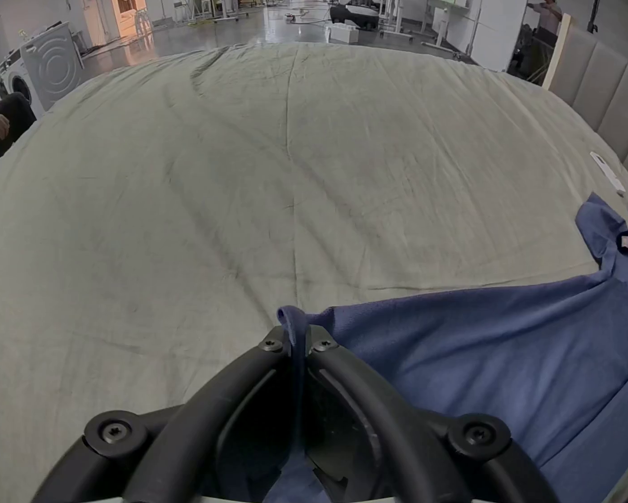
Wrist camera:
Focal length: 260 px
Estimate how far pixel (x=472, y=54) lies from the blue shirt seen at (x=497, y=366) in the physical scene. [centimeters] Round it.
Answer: approximately 369cm
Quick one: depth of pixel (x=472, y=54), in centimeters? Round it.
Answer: approximately 214cm
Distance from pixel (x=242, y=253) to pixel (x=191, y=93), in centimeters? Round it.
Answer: approximately 38cm
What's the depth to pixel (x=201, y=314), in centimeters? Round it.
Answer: approximately 18cm
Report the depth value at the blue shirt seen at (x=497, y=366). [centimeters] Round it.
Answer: approximately 15cm
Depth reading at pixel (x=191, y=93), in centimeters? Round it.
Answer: approximately 38cm
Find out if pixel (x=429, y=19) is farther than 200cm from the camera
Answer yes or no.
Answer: yes
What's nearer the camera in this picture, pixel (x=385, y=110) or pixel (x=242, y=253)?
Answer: pixel (x=242, y=253)
